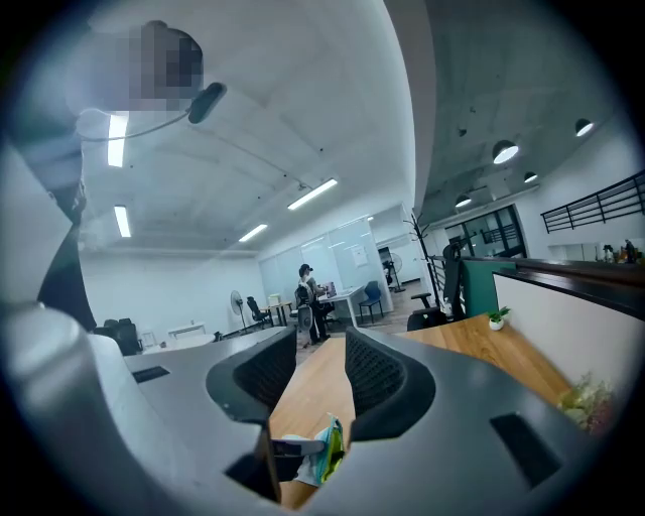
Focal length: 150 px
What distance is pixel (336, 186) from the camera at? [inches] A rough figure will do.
Pixel (336, 186) sits about 169 in away.
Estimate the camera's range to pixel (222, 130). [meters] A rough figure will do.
The depth is 1.94 m.
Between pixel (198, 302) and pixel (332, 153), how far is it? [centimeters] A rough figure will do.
Somewhere around 569 cm.
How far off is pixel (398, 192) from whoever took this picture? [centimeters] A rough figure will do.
Pixel (398, 192) sits about 339 cm away.
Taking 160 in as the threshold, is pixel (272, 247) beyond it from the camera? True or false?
true
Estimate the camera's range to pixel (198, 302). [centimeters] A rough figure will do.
386 cm from the camera.
